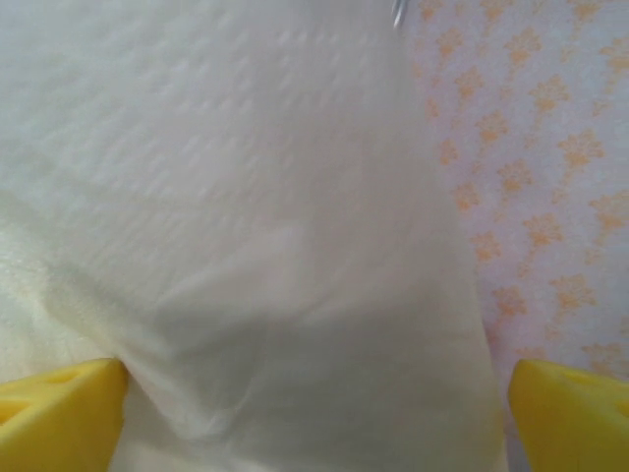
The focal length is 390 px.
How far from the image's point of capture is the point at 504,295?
606mm

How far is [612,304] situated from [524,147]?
0.248 m

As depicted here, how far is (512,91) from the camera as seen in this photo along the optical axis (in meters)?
0.594

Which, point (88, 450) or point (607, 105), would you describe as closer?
point (88, 450)

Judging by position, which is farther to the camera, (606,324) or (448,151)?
(448,151)

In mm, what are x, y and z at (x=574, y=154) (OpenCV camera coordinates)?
(352, -107, 524)

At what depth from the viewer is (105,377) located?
0.081 meters

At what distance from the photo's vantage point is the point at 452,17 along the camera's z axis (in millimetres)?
682

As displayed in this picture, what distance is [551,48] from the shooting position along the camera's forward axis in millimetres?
547

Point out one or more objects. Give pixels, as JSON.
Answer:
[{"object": "white napkin", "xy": [246, 225]}]

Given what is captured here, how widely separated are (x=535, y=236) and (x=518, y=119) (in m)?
0.182

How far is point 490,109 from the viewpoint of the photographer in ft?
2.045

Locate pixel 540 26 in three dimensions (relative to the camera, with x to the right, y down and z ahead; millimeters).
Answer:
(326, -304, 560)

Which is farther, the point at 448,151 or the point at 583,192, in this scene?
the point at 448,151

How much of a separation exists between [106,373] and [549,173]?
614 millimetres

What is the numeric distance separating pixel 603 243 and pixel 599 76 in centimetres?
22.0

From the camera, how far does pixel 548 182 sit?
1.810 feet

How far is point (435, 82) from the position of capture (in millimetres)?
712
